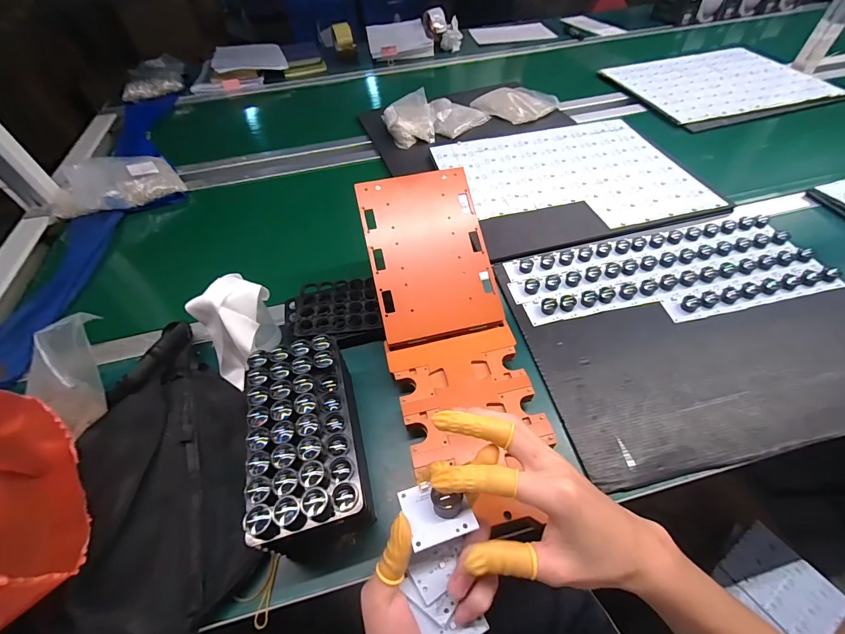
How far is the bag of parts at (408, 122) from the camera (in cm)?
89.1
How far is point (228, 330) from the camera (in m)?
0.427
